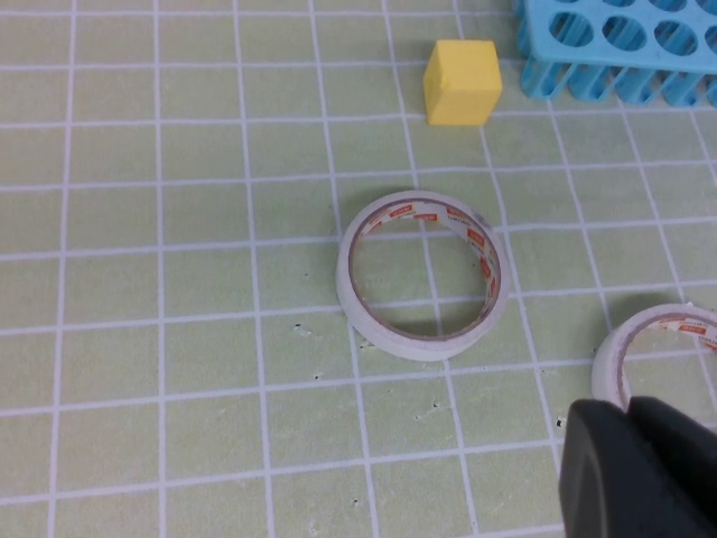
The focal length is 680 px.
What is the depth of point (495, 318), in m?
0.391
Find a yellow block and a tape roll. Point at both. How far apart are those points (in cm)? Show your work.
Yellow block: at (462, 77), depth ~ 44.1 cm
Tape roll: at (409, 204), depth ~ 42.1 cm
Offset across the image ~ 9.1 cm
Depth offset = 44.1 - 42.1 = 2.0 cm
Distance = sqrt(offset across the image**2 + depth offset**2) = sqrt(9.1**2 + 2.0**2) = 9.3 cm
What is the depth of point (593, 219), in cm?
45.5
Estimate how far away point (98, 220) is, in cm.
40.3
